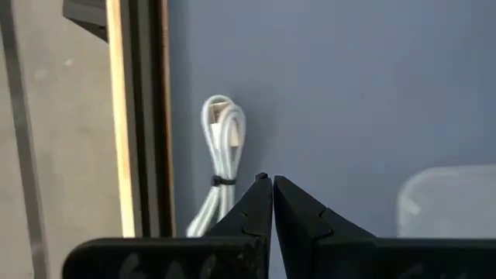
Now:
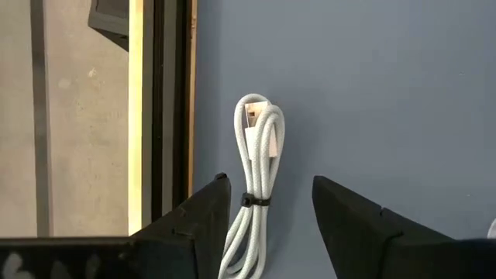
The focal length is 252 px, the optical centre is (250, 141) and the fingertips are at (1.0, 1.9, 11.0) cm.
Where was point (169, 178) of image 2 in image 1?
[154, 166]
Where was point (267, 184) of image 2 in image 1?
[232, 168]
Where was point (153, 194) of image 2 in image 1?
[142, 179]
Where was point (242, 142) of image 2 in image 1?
[210, 135]
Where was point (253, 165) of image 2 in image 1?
[220, 154]
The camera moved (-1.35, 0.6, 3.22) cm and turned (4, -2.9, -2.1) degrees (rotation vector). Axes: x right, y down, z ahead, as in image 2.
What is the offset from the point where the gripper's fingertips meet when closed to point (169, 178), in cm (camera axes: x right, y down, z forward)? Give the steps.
In image 1: (154, 166)
Lens distortion: small
Without the rotation = (154, 166) rotated by (-4, 2.9, 2.1) degrees = (166, 180)
Shift in x = 166 - 169 = -3 px, too small to triangulate
Estimated depth ~ 13.6 cm
Right of the camera = (x - centre x) * depth / focal length = (169 - 250) * 13.6 / 252 = -4.4 cm
Down from the camera = (y - centre y) * depth / focal length = (178 - 141) * 13.6 / 252 = 2.0 cm
From the fingertips = (right, down, depth) - fingertips = (-4.4, 2.0, 13.6) - (1.0, 1.9, 11.0) = (-5.4, 0.1, 2.6) cm
Between the fingers? no
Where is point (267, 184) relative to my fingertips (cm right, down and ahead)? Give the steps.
In image 1: (232, 168)
Lens distortion: small
Without the rotation = (232, 168) rotated by (-4, 2.9, 2.1) degrees = (243, 185)
Shift in x = 243 - 267 = -24 px
Pixels from centre = 243 - 250 = -7 px
Depth = (focal length * move right - pixels from centre * move ahead) / shift = (252 * (-1.35) - (-7) * 3.22) / (-24) = (-340.2 - (-22.54)) / (-24) = -317.66 / (-24) = 13.2 cm
Right of the camera = (x - centre x) * depth / focal length = (267 - 250) * 13.2 / 252 = 0.9 cm
Down from the camera = (y - centre y) * depth / focal length = (184 - 141) * 13.2 / 252 = 2.3 cm
From the fingertips = (right, down, depth) - fingertips = (0.9, 2.3, 13.2) - (1.0, 1.9, 11.0) = (-0.1, 0.4, 2.2) cm
Between the fingers? no
